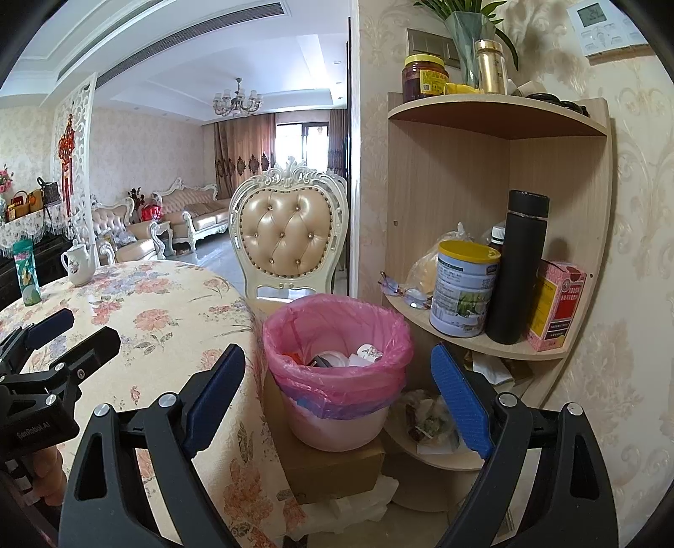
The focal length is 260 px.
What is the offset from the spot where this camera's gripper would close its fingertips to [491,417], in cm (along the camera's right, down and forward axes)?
(4.7, 0.8, -6.6)

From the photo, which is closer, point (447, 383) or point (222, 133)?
point (447, 383)

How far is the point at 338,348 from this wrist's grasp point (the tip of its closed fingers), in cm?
42.5

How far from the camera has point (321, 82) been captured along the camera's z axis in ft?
11.41

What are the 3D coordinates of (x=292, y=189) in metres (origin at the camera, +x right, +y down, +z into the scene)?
(-0.202, -0.383, 1.066)

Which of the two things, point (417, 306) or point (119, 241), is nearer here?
point (417, 306)

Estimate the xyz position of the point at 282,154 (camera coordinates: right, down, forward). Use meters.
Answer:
(-1.239, -2.658, 5.028)

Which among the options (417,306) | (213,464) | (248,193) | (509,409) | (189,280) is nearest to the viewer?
(509,409)

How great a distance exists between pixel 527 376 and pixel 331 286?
0.88 m

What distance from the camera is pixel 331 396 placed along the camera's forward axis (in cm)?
30.7

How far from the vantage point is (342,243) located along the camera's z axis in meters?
1.07

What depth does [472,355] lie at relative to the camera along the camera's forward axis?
453 mm

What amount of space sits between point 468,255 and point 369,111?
0.35 m

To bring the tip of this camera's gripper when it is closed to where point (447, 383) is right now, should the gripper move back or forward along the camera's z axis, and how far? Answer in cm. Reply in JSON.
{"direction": "back", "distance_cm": 3.7}

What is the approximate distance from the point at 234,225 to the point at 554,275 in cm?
116.4

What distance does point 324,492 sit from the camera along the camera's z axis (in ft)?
1.40

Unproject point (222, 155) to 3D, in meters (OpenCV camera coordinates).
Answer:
(-2.675, -2.801, 4.998)

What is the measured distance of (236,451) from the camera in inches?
9.04

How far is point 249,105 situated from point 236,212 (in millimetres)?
3151

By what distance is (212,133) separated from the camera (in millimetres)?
4761

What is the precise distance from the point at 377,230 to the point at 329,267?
22.63 inches

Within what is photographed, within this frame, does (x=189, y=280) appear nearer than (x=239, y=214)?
Yes

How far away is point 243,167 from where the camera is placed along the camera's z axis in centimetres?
511.5

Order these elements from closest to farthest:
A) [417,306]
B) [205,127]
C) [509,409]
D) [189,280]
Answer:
1. [509,409]
2. [417,306]
3. [189,280]
4. [205,127]

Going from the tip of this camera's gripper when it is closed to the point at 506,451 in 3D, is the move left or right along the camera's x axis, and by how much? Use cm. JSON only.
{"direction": "right", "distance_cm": 4.4}

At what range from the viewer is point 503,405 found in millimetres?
65

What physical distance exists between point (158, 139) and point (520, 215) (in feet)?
16.77
